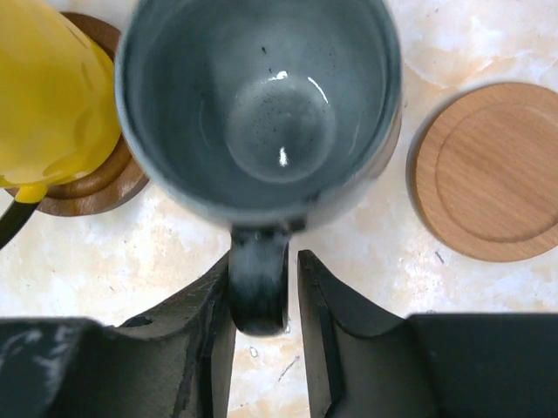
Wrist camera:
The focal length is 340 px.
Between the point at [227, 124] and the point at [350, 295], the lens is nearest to the point at [350, 295].
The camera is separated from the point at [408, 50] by 176 mm.
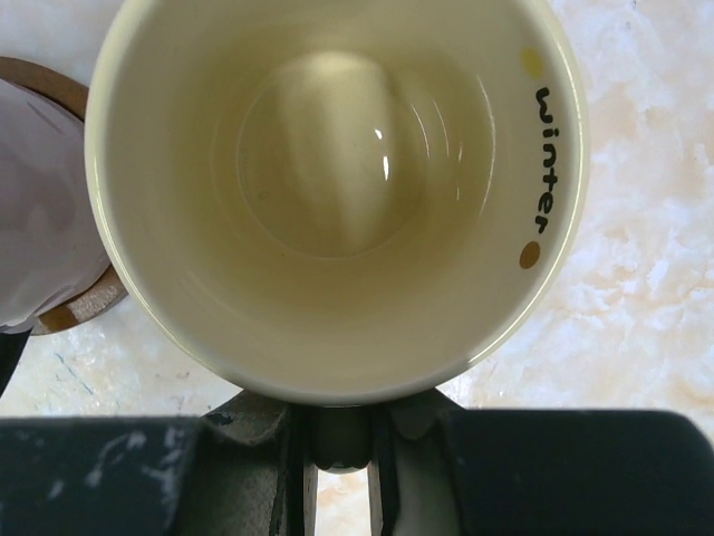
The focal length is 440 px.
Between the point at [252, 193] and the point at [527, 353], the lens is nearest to the point at [252, 193].
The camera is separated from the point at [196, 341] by 81 mm.
